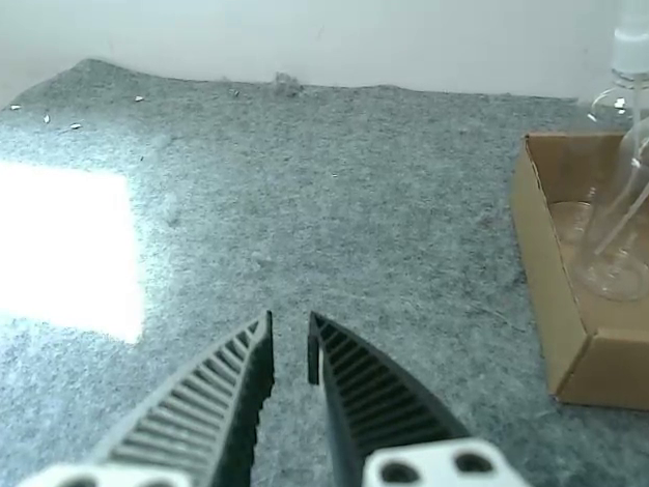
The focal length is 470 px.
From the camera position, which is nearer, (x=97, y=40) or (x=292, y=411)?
(x=292, y=411)

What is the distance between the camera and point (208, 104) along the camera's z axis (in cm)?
47.1

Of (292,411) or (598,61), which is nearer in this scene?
(292,411)

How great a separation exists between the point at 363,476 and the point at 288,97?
16.95 inches

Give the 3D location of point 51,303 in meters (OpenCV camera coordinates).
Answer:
(-0.171, 0.037, 0.294)

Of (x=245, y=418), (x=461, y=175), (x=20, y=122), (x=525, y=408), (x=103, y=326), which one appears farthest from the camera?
(x=20, y=122)

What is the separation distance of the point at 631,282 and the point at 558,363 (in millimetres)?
88

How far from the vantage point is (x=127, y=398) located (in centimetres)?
24.0

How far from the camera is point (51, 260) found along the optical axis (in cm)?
32.2

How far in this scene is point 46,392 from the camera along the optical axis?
0.811ft

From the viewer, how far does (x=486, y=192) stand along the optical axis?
33.5 centimetres

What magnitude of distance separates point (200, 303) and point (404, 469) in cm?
22.4

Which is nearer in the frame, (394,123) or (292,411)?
(292,411)

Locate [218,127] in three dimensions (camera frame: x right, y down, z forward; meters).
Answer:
(-0.099, -0.107, 0.435)

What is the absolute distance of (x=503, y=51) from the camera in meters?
0.415

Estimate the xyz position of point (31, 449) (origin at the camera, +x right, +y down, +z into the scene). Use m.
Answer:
(-0.142, 0.100, 0.225)

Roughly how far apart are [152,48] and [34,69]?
180 mm

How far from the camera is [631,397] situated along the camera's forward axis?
0.669ft

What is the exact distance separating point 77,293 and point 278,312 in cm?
13.3

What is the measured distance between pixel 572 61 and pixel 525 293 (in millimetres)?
252

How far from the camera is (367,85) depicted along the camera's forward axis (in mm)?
469

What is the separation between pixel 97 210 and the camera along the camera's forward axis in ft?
1.176

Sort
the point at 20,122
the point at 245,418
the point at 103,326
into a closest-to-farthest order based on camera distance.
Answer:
the point at 245,418
the point at 103,326
the point at 20,122
